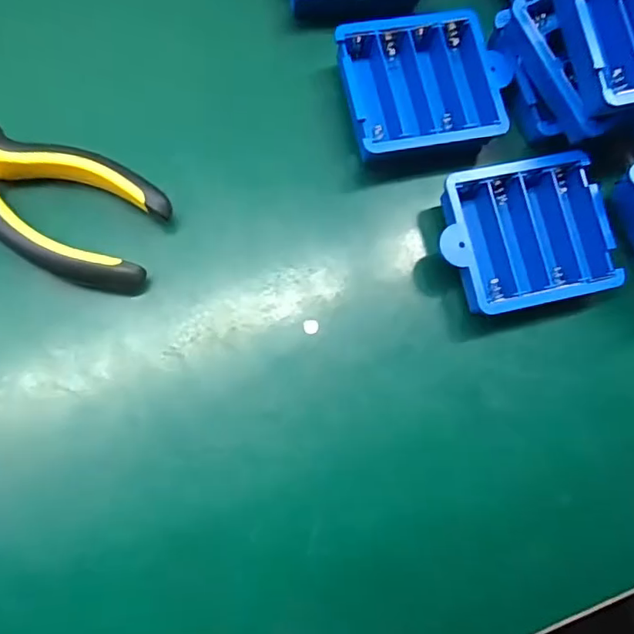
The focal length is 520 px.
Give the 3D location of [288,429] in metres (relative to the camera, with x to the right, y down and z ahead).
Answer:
(-0.013, 0.050, 0.223)

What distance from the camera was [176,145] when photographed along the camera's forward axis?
24.8 cm

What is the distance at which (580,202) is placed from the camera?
9.78 inches

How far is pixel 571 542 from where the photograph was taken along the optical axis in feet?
0.751

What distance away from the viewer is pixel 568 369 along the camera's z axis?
248 millimetres

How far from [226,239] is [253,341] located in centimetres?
5.0

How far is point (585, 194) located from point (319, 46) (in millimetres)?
146

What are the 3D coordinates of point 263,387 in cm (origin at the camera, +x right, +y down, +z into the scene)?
(-2.4, 3.2, 22.6)

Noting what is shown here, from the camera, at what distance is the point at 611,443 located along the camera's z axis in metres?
0.244

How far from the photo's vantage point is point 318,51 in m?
0.266

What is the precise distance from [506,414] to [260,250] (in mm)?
136

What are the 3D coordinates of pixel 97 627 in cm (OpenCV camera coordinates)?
(-8.9, 12.5, 19.7)

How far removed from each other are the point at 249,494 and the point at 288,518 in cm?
2.0

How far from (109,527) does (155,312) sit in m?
0.094

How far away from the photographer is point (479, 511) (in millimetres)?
229

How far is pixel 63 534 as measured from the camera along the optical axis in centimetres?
20.7

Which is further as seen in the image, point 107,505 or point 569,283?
point 569,283

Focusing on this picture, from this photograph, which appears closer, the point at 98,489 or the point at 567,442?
the point at 98,489

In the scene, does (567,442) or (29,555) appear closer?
(29,555)

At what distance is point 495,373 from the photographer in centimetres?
24.2

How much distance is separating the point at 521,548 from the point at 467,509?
2.8cm
